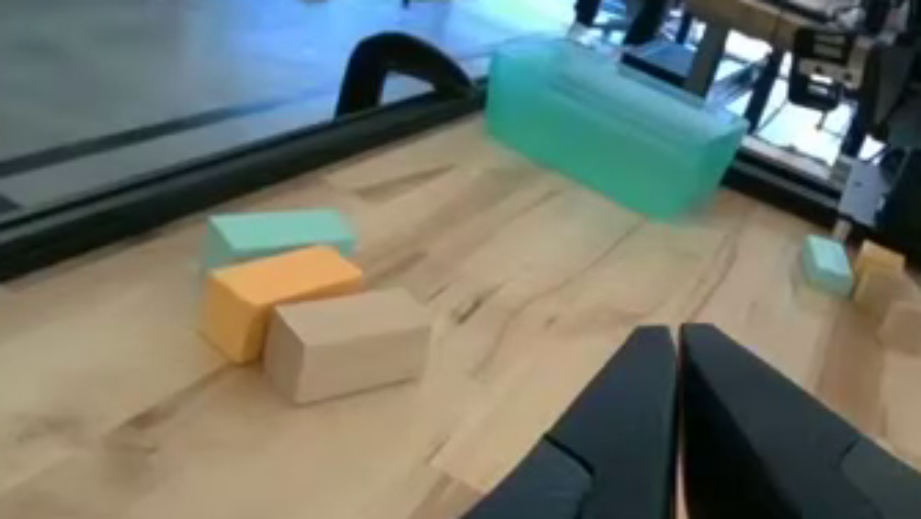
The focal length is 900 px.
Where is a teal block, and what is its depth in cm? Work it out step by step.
Location: (246, 238)
Edge pixels: (205, 243), (348, 229)
Size in pixels = √((348 - 205)² + (243 - 229)²) = 144 px
True size ≈ 6.5 cm
Distance from the camera = focal length · true size / size in pixels = 900 · 6.5 / 144 = 40.6 cm
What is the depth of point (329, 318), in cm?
36.1
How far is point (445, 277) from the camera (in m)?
0.48
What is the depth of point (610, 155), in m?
0.65
